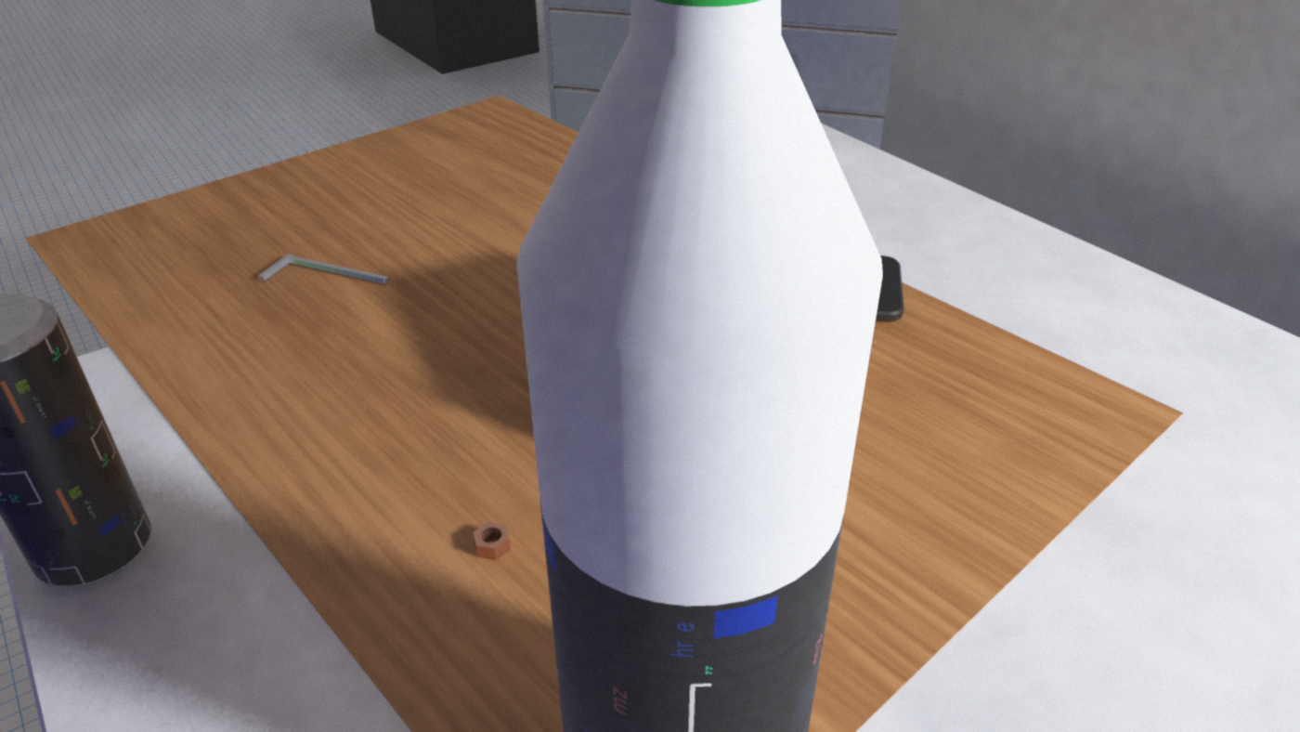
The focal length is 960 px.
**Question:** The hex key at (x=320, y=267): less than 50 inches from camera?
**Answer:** Yep

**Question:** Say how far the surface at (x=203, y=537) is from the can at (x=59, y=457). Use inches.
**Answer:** Roughly 3.4 inches.

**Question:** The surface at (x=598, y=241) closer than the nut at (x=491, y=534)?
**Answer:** Yep

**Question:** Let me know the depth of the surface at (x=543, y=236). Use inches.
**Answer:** It's about 8.5 inches away.

